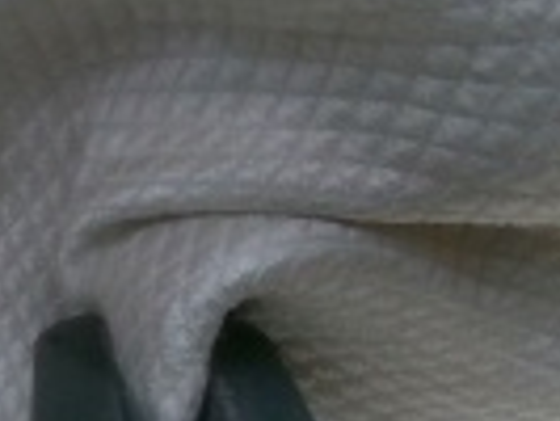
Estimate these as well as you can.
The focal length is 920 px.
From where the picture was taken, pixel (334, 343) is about 0.103m away.
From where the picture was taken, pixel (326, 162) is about 0.094m away.
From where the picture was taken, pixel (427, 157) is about 0.093m away.
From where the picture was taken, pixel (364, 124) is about 0.093m away.
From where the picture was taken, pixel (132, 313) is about 0.093m away.
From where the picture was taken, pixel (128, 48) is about 0.095m away.
